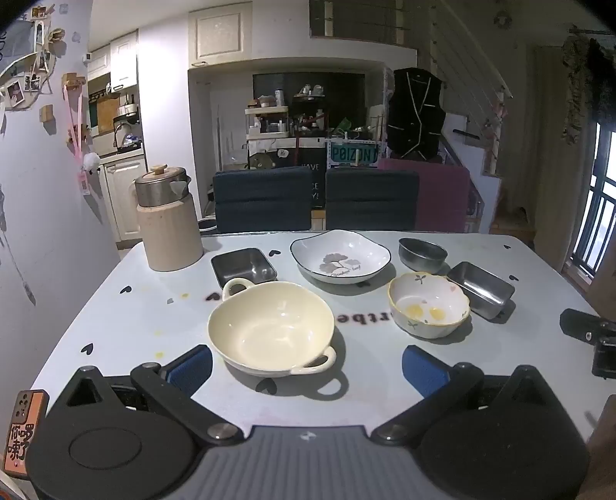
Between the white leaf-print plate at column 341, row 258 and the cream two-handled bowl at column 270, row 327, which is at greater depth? the white leaf-print plate
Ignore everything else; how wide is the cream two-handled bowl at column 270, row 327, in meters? approx. 0.174m
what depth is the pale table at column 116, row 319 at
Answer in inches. approx. 18.2in
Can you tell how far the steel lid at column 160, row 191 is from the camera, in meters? approx. 0.528m
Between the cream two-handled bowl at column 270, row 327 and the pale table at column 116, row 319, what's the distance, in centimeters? approx. 30.8cm
